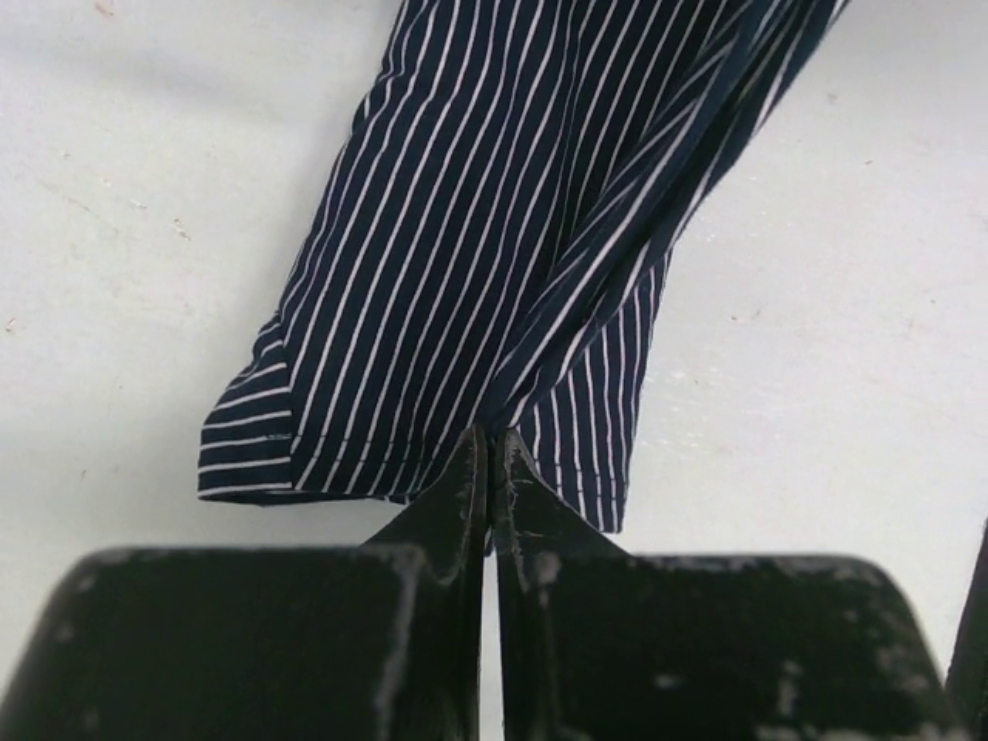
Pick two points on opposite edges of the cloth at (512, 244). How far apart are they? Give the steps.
True size ≈ 11.4 cm
Edge pixels: (334, 168), (657, 306)
Size in pixels = √((657 − 334)² + (306 − 168)²) = 351 px
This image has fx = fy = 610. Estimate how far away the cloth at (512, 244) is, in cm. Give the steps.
Distance = focal length × true size ÷ size in pixels = 610 × 11.4 ÷ 351 = 19.8 cm
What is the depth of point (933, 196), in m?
0.197
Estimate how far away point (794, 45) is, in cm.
14.4
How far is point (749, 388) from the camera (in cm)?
20.0
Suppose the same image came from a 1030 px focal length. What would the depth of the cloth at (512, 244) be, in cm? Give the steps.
Distance = focal length × true size ÷ size in pixels = 1030 × 11.4 ÷ 351 = 33.5 cm
